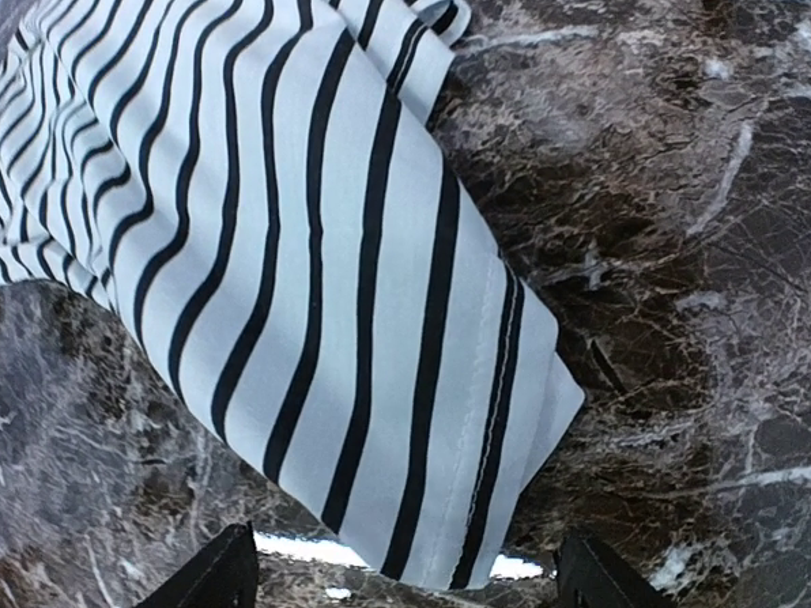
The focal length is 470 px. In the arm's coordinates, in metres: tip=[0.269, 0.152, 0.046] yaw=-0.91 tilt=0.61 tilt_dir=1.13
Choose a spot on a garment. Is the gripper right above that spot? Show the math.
Garment: pixel (217, 162)
Where the gripper would land: (437, 518)
Offset right in the picture ≈ -0.071 m
Offset up in the picture ≈ 0.107 m
Picture right, in the arm's axes = (cos(yaw), sin(yaw)) = (cos(-0.91), sin(-0.91)) = (0.614, -0.790)
Picture up, in the arm's axes = (-sin(yaw), cos(yaw)) = (0.790, 0.614)
Move = offset right × picture right + offset up × picture up = -0.071 × (0.614, -0.790) + 0.107 × (0.790, 0.614) = (0.041, 0.122) m
New position = tip + move = (0.269, 0.152) + (0.041, 0.122) = (0.310, 0.274) m
Length of the move = √(0.041² + 0.122²) = 0.129 m
Lined up (within 0.02 m)? 0.129 ≥ 0.02, so no
